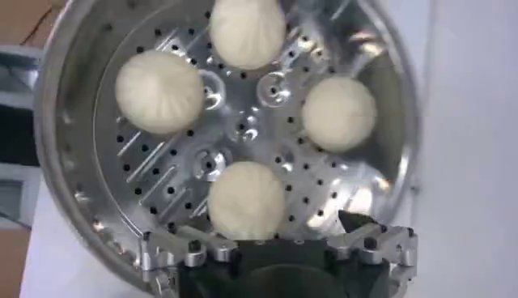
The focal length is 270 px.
Question: The smooth round baozi at (x=159, y=84) less wide than 3 cm? Answer yes or no.
Answer: No

Question: How far into the scene is the cream-white baozi at (x=247, y=21), counting from the camera? No need to be exact.
Answer: Around 24 cm.

Question: Let me know the depth of the smooth round baozi at (x=159, y=84). No need to be exact.
Answer: About 22 cm.

